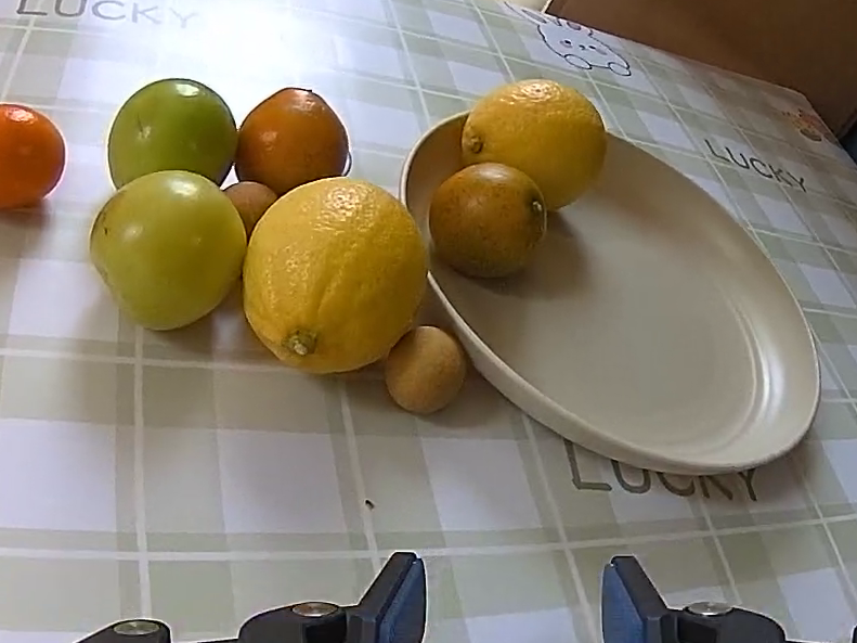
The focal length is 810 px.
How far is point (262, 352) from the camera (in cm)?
24.7
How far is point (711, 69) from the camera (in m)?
0.63
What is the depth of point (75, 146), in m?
0.26
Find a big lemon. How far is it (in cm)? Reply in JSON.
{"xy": [334, 272], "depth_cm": 21.5}
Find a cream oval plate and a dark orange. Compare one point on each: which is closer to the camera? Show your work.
Cream oval plate: pixel (689, 345), depth ≈ 34.4 cm
Dark orange: pixel (490, 218), depth ≈ 28.2 cm
Comparison: 28.2 < 34.4
Answer: dark orange
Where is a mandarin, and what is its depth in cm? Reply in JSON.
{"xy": [5, 154], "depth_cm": 21.2}
